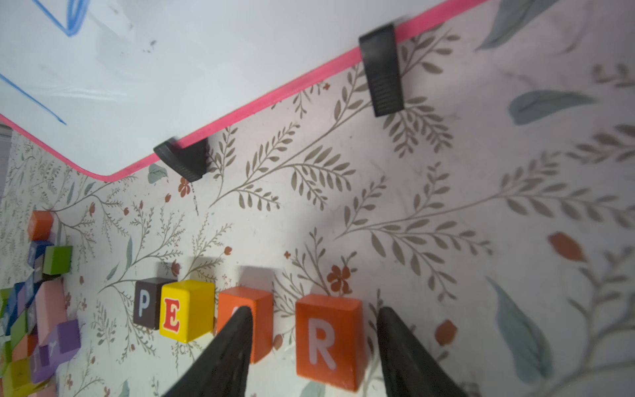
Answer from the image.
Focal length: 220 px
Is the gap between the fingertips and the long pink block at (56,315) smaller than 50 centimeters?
Yes

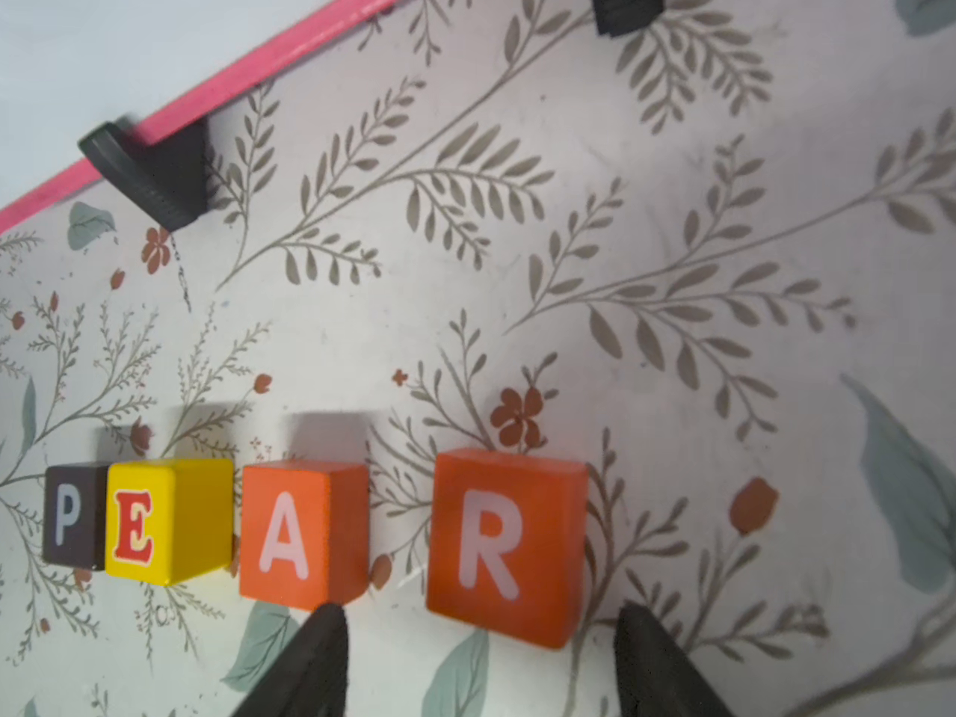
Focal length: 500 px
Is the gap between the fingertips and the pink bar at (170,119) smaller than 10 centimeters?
No

